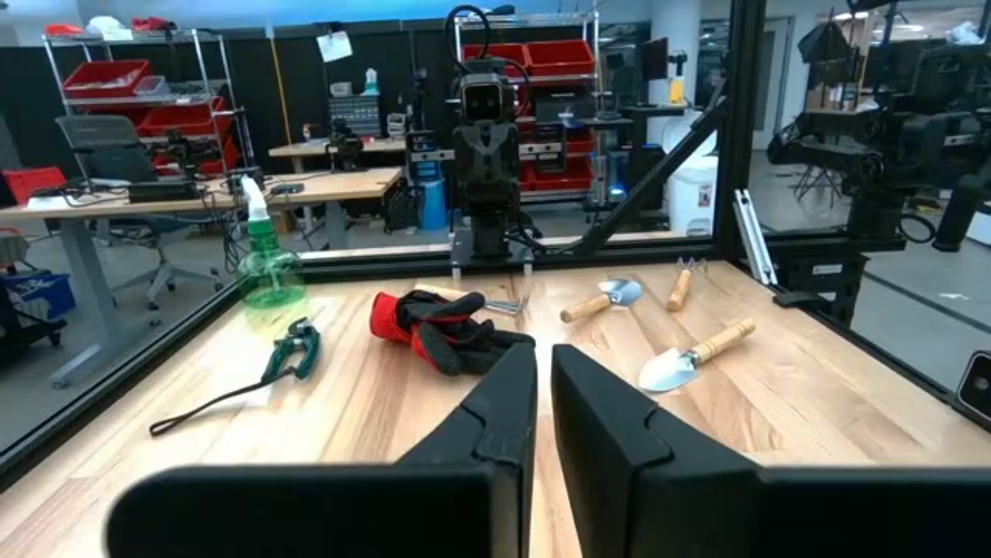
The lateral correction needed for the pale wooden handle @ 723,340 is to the right.
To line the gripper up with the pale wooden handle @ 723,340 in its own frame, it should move 0.208 m right and 0.163 m down.
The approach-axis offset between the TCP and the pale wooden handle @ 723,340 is 0.346 m.
